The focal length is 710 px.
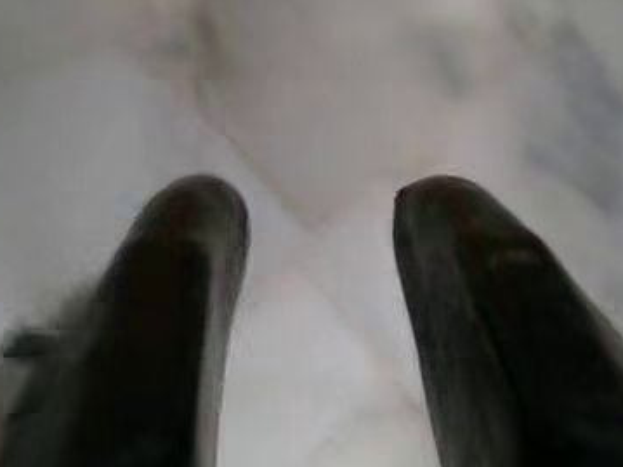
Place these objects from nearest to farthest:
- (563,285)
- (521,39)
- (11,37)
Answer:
(563,285)
(11,37)
(521,39)

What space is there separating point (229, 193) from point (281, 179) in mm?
557

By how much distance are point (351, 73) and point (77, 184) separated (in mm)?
273

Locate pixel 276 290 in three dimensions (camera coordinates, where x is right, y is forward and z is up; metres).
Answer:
(-0.034, 0.661, -0.051)

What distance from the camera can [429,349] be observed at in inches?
3.45

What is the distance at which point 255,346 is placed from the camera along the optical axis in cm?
66.4

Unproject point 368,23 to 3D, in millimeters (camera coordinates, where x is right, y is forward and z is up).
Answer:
(53, 649, 200)

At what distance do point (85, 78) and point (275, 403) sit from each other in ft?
1.138

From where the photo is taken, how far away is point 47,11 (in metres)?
0.596

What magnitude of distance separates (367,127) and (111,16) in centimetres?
25.7

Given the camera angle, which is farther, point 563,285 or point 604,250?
point 604,250

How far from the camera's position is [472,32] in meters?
0.668

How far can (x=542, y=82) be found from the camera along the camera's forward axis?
687 mm

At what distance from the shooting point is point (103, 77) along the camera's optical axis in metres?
0.611

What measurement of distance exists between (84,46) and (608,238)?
543 mm

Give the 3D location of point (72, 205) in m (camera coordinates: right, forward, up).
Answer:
(-0.217, 0.619, 0.026)

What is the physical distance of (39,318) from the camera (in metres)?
0.626

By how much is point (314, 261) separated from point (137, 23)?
274mm

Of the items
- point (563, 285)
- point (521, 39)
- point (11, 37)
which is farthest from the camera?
point (521, 39)

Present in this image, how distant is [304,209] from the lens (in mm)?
657

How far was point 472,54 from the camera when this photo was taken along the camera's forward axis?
67.0 centimetres

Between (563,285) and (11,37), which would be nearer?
(563,285)
